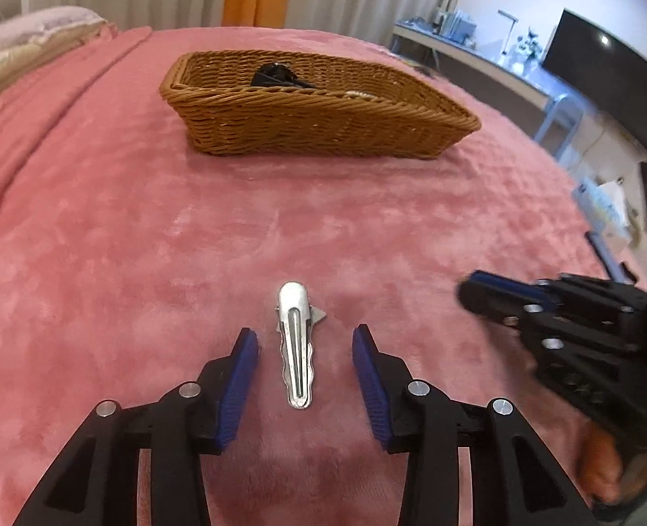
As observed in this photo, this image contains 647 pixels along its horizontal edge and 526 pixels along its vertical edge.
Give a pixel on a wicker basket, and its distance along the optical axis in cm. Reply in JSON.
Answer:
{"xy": [319, 122], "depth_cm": 19.5}

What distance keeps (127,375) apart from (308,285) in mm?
95

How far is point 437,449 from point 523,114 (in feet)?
5.844

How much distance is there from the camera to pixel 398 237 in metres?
0.180

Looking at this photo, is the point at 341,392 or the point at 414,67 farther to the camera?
the point at 414,67

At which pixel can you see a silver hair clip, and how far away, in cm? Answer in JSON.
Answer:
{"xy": [295, 346], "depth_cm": 11.5}

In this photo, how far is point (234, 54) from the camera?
0.256 meters

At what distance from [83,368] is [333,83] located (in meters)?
0.371

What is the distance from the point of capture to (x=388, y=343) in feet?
0.427

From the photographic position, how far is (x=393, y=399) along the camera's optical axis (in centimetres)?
7.6

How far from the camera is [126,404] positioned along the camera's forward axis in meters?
0.083

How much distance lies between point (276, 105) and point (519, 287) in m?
0.179

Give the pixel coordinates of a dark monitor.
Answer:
(610, 79)

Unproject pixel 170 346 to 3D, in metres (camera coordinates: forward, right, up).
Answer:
(0.105, -0.064, -0.035)

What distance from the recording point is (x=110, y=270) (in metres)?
0.119

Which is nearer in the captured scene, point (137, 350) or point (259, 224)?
point (137, 350)

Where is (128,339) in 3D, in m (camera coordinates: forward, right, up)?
(0.101, -0.083, -0.033)

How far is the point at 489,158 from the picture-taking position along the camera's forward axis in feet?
1.123

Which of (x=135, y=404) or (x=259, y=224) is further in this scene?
(x=259, y=224)

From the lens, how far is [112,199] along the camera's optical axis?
14.8 centimetres
